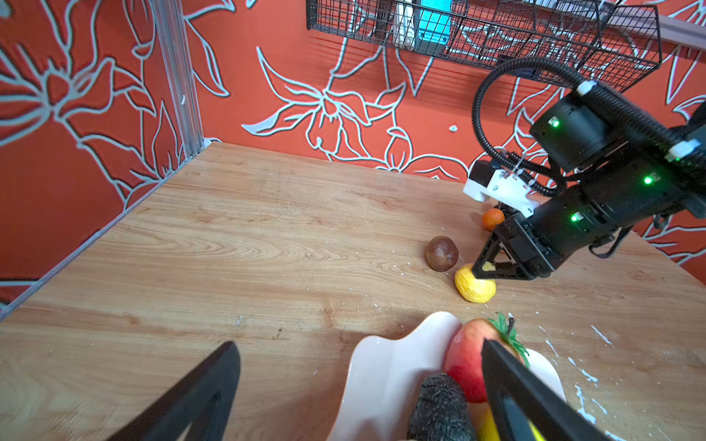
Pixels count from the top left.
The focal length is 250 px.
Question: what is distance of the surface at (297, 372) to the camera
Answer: The surface at (297, 372) sits about 25.9 centimeters away.

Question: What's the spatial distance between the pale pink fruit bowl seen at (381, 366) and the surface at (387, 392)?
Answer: Just about 2.3 centimeters.

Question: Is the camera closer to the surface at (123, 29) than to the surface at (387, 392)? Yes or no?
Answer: no

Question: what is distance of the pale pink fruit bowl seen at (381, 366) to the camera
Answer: Roughly 23.2 centimeters from the viewpoint.

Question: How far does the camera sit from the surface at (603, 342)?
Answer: It's about 35.7 centimeters away.

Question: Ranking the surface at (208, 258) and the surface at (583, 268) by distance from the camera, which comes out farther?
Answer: The surface at (583, 268) is further.

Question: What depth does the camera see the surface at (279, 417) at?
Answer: 22.8 centimeters.

